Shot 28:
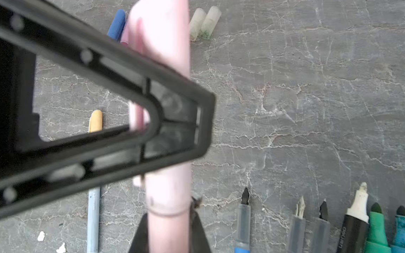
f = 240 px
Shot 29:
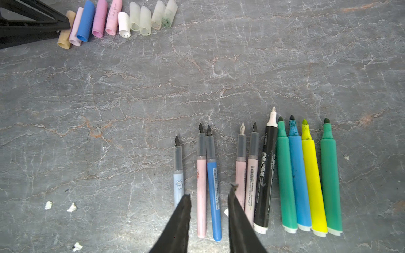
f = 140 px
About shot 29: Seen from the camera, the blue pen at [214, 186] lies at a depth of 16.8 cm.
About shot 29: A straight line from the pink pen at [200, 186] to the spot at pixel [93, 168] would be 13.8 cm long.
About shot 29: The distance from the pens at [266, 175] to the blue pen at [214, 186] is 6.2 cm.
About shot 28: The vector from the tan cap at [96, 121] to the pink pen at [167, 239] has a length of 22.4 cm.
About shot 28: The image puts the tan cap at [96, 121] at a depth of 26.3 cm.
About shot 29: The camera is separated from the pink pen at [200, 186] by 17.0 cm.
